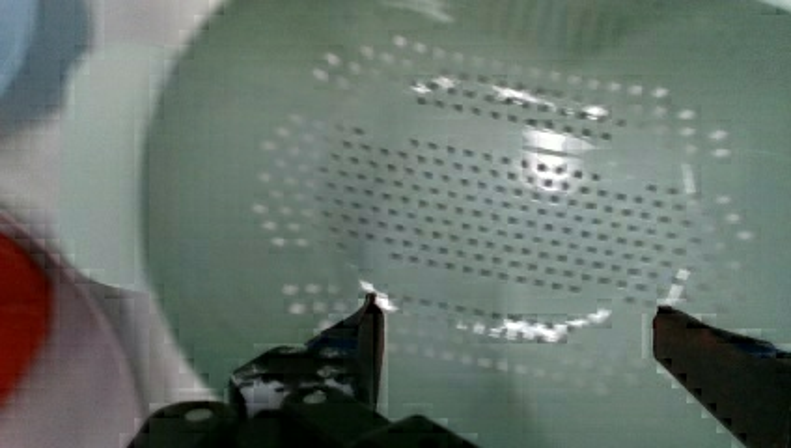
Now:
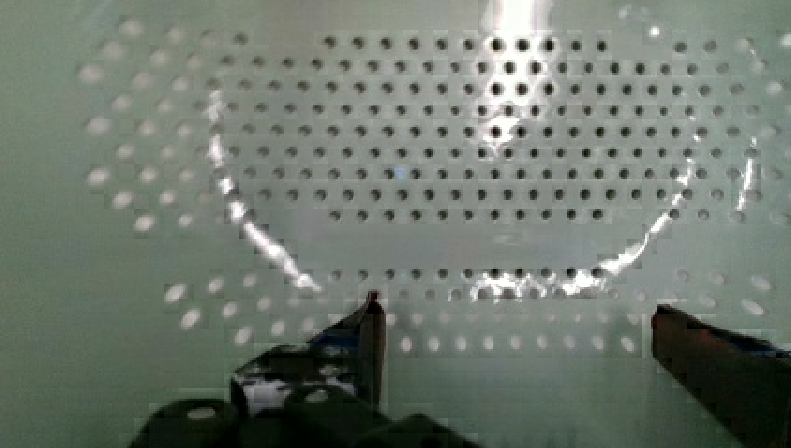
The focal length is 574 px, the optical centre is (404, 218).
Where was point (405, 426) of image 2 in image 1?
on the gripper
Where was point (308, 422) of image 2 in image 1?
on the gripper
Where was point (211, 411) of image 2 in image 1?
on the gripper
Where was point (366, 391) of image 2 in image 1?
on the gripper
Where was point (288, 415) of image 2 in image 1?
on the gripper
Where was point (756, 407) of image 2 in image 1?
on the gripper
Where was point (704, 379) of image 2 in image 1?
on the gripper
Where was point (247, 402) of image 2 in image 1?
on the gripper
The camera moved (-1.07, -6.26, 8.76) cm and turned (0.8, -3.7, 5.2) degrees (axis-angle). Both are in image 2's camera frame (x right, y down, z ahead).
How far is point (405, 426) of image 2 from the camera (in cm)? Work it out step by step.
Same point in image 1: it moves with the camera, so can't triangulate
Depth: about 8.6 cm
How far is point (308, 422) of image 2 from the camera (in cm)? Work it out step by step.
Same point in image 1: it moves with the camera, so can't triangulate
Depth: about 9.7 cm
